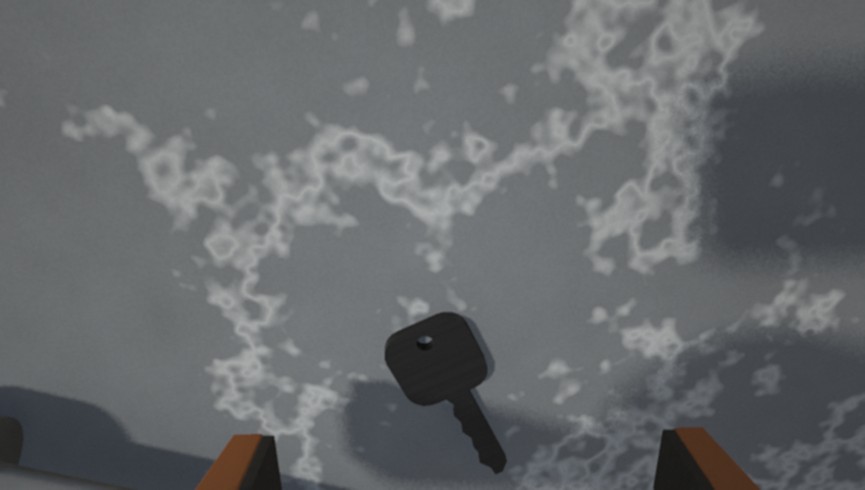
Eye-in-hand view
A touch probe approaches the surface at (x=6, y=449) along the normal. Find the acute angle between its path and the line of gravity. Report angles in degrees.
Around 90°

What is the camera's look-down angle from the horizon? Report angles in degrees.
Around 67°

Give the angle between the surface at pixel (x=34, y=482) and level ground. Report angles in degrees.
Around 80°

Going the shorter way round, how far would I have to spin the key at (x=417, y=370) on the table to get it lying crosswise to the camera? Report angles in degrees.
Around 65°

